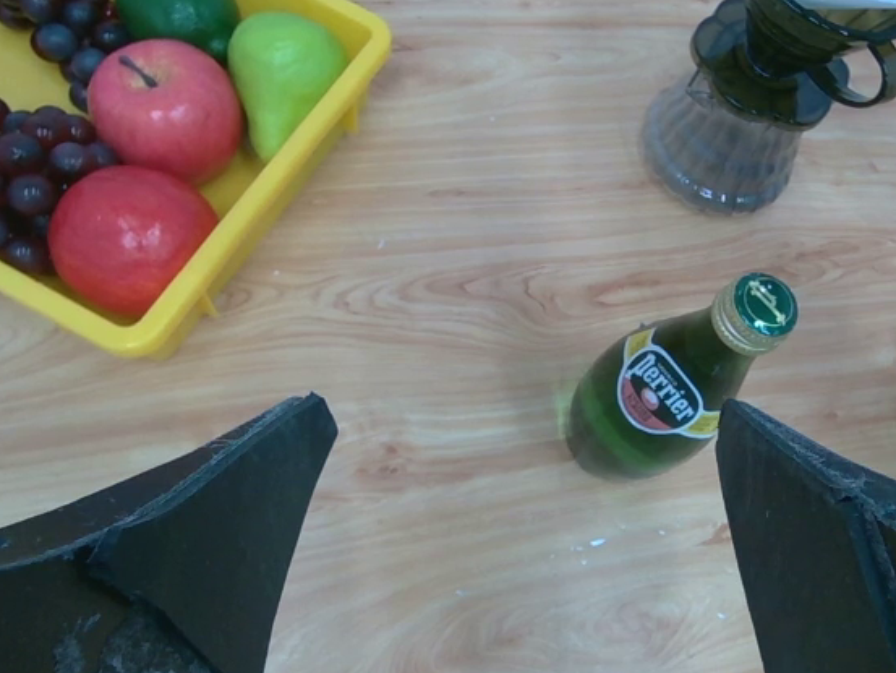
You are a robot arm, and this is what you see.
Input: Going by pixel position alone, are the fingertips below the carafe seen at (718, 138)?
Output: Yes
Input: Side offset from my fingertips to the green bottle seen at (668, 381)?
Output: Right 6.2 cm
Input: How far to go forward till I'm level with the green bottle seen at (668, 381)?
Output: Around 8.6 cm
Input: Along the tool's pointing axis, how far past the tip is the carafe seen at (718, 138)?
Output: Around 28.1 cm
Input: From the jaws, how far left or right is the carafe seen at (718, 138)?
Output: Right 12.1 cm
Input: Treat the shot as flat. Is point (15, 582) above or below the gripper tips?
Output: Below
